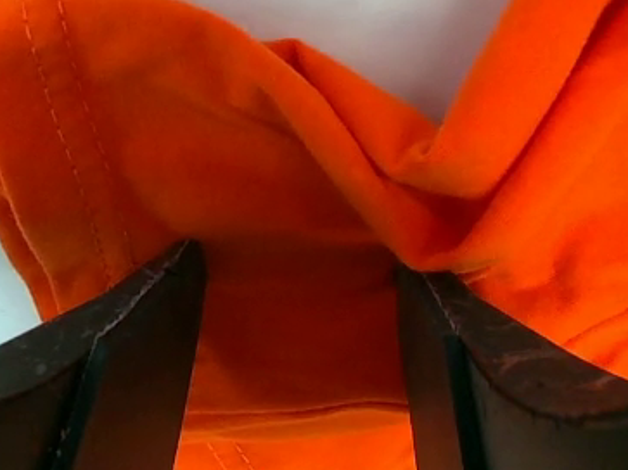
Input: How far back from the lens is the spot at column 554, row 23, in centimetres?
Output: 11.0 centimetres.
Input: Guess how far the spot at column 49, row 28 is from the lens. In centimetres, please.
Output: 11.4 centimetres.
Input: How far is the spot at column 70, row 7 located from the spot at column 445, row 436, in centimetres?
Output: 9.1 centimetres.
